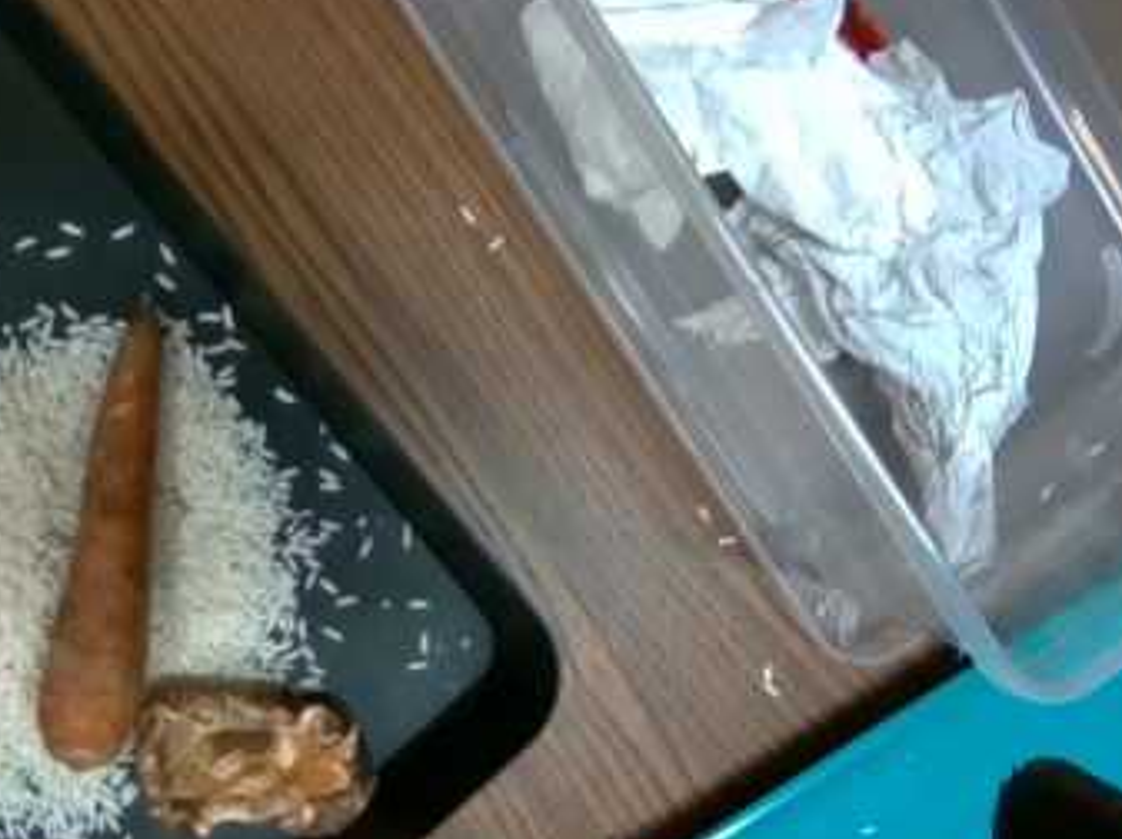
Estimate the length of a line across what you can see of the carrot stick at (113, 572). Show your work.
Actual size ≈ 12.2 cm
Edge pixels: (78, 768), (159, 323)
Size in the image = √((159 - 78)² + (768 - 323)²) = 452 px
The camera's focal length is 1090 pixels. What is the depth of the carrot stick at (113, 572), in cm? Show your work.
Distance = focal length · actual size / size in the image = 1090 · 12.2 / 452 = 29.4 cm
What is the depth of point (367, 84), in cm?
32.5
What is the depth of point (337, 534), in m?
0.32
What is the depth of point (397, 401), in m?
0.33
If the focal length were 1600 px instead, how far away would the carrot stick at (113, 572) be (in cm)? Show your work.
Distance = focal length · actual size / size in the image = 1600 · 12.2 / 452 = 43.2 cm
